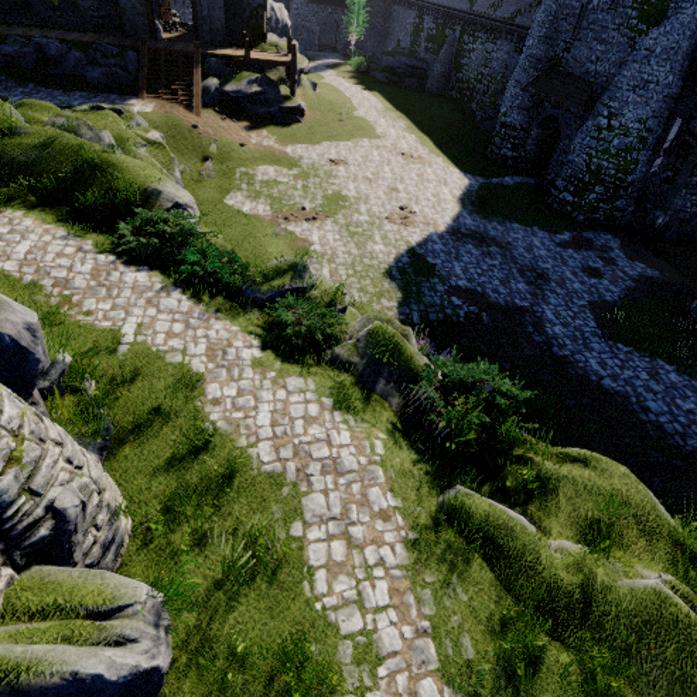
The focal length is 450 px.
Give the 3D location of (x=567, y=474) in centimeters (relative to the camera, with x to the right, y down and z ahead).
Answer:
(424, 238, 885)

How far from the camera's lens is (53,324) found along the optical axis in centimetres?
999

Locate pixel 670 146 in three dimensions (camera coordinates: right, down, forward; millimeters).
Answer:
(17155, -10792, 22524)

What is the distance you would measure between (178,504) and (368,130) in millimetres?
30839

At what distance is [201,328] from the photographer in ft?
35.6

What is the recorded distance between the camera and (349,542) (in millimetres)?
7596

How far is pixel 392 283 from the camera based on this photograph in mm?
17018

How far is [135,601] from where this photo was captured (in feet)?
17.7

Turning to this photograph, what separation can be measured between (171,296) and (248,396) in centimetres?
383

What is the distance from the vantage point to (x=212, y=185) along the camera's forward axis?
72.1 feet

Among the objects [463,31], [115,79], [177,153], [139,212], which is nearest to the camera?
[139,212]

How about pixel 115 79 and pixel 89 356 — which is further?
pixel 115 79

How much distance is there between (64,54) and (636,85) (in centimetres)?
3089

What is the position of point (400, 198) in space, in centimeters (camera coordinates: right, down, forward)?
(278, -799, 2316)

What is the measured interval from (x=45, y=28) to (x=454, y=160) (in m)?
27.1

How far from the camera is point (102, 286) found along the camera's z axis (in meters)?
11.2

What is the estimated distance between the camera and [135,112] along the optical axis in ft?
73.9

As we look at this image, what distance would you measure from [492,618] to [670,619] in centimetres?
254

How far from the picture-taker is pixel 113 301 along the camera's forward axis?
1085 cm

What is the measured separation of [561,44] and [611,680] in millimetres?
30660

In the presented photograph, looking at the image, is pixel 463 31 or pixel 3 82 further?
pixel 463 31

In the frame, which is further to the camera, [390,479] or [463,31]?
[463,31]

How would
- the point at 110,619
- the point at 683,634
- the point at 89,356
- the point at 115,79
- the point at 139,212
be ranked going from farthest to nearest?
the point at 115,79, the point at 139,212, the point at 89,356, the point at 683,634, the point at 110,619
